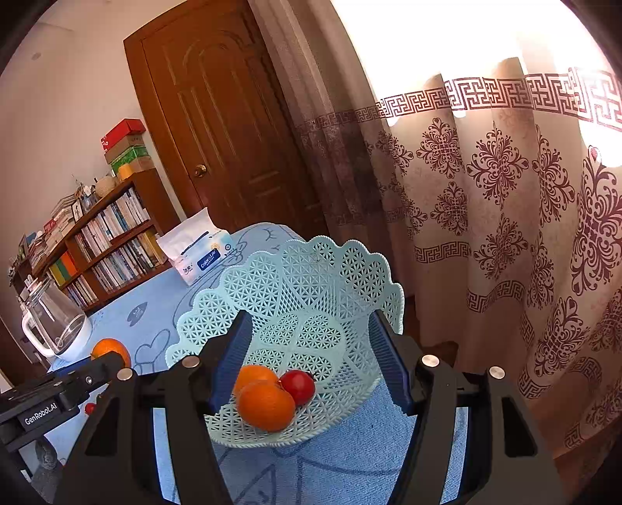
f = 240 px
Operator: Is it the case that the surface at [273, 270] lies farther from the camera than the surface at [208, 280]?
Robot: no
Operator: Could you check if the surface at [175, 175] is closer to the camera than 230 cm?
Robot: yes
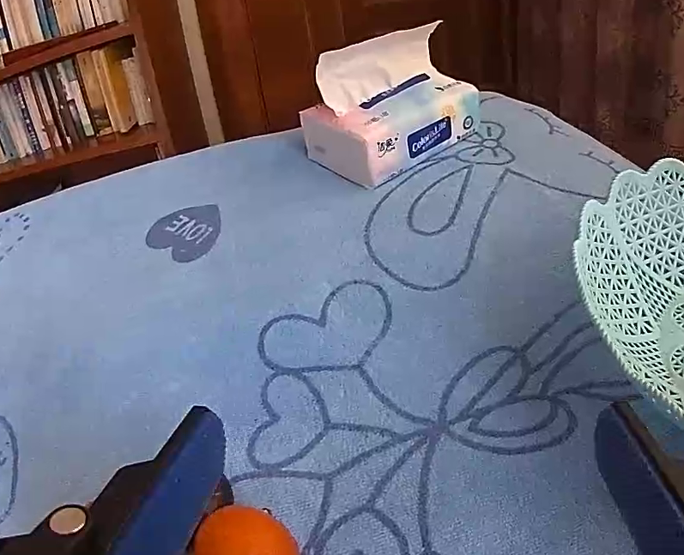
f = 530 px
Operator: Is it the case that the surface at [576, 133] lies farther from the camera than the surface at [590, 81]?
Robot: no
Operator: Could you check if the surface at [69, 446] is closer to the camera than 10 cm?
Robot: no
